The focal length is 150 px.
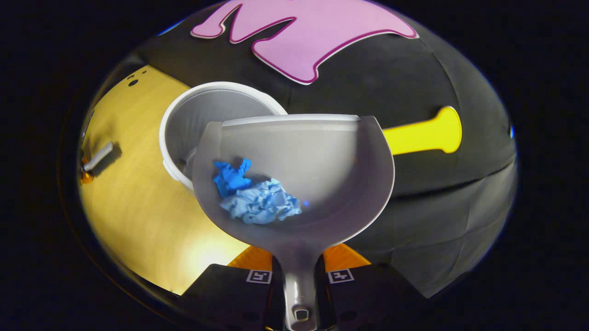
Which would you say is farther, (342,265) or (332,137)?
(332,137)

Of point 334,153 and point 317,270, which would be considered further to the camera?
point 334,153

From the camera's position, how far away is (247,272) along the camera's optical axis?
61 millimetres

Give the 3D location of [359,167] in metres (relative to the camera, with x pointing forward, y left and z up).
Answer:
(0.161, -0.075, 0.002)

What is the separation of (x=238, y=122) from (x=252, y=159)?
5.6cm

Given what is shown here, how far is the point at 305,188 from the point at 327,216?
4.3 cm

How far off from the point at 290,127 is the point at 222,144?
0.280 feet

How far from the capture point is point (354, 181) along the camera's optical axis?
6.28 inches

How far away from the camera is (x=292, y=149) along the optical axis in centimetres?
16.2

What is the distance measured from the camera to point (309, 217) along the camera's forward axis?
0.148 m

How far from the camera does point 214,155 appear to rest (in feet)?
0.502

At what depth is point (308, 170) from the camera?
0.161 m

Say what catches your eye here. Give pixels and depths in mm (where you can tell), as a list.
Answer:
- dustpan [322,151]: 163 mm
- black cloth wall [414,82]

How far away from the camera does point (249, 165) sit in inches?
6.19

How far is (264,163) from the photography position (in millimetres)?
161

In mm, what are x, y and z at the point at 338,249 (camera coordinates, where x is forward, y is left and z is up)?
(96, -34, -72)
